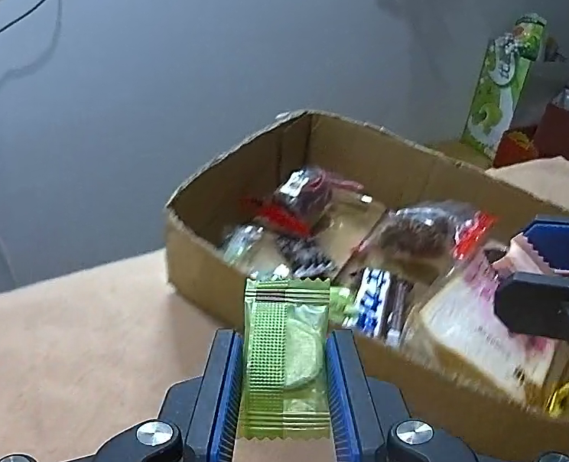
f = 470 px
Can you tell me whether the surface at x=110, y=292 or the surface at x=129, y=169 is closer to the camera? The surface at x=110, y=292
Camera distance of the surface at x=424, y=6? 29.1 inches
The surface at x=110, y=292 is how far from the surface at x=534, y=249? 9.3 inches
